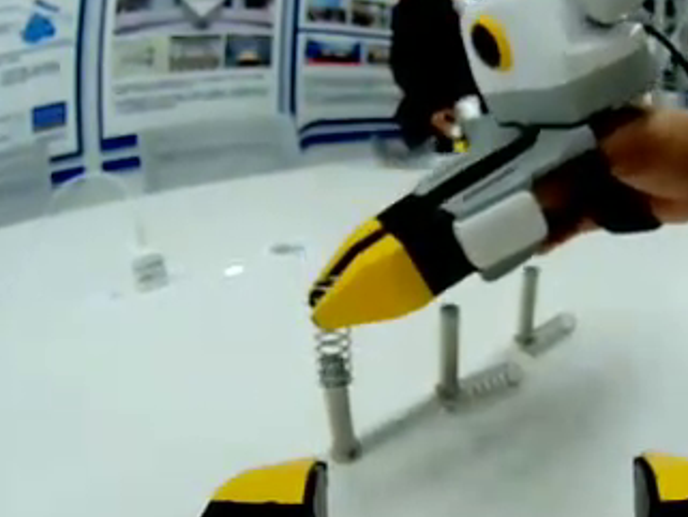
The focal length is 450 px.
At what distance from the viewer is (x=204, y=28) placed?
6.305ft

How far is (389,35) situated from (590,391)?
2662 mm

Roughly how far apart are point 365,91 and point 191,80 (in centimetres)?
103.6

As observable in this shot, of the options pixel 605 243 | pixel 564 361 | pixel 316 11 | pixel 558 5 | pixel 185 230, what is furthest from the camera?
pixel 316 11

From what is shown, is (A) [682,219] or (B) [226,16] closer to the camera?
(A) [682,219]

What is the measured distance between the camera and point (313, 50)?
2280 mm

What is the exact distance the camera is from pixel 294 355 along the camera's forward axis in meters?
0.32

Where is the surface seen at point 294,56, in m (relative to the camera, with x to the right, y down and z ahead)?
(-0.308, -1.040, 2.234)

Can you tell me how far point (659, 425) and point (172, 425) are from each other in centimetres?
28.5

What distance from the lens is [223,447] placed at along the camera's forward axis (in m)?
0.23

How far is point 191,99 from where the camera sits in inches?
79.26

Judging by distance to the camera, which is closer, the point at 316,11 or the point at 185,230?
the point at 185,230

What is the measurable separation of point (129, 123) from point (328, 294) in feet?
6.79

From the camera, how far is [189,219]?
2.334 ft

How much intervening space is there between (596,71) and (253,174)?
1.06m

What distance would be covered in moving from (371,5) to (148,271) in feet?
8.06

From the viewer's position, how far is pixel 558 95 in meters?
0.15

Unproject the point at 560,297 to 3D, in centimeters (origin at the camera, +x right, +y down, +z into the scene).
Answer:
(19.4, 3.6, 37.7)

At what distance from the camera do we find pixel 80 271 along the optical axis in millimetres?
508

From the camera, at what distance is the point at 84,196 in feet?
5.99

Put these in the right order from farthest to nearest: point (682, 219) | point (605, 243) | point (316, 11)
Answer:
point (316, 11)
point (605, 243)
point (682, 219)

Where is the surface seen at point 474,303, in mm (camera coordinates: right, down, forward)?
(112, 39, 380)
